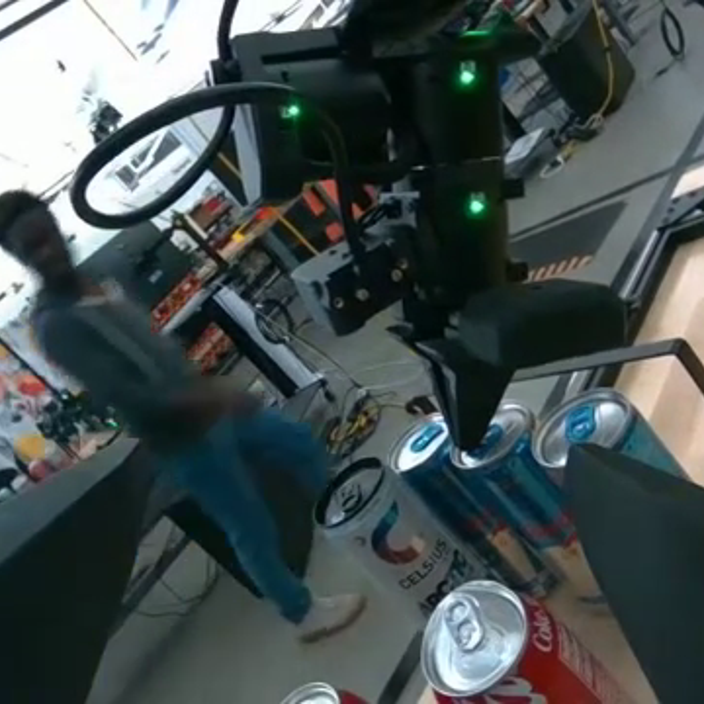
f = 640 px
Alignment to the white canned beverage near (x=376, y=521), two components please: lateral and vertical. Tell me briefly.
About 1.2 inches right and 6.0 inches down.
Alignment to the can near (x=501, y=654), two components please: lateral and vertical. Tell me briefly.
About 2.8 inches right and 5.6 inches down.
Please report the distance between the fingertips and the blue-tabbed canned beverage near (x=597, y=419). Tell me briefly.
About 9.4 inches.
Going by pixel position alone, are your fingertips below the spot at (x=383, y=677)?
No.
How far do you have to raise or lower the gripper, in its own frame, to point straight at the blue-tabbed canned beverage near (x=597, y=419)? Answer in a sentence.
Go 3.1 inches down.
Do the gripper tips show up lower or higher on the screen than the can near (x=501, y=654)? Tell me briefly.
In the photo, the gripper tips appear higher than the can near (x=501, y=654).
